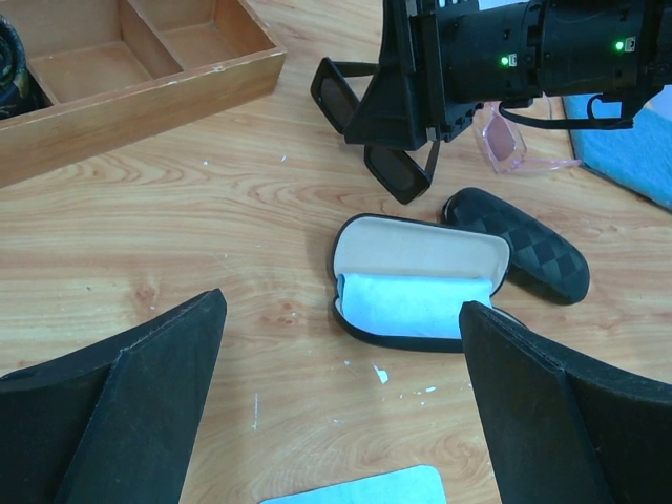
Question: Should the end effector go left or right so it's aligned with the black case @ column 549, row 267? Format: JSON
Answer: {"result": "right"}

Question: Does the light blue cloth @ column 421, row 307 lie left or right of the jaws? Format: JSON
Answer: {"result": "right"}

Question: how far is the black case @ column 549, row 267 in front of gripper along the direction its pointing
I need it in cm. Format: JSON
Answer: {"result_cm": 15.1}

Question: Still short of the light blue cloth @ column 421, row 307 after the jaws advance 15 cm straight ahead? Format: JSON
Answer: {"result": false}

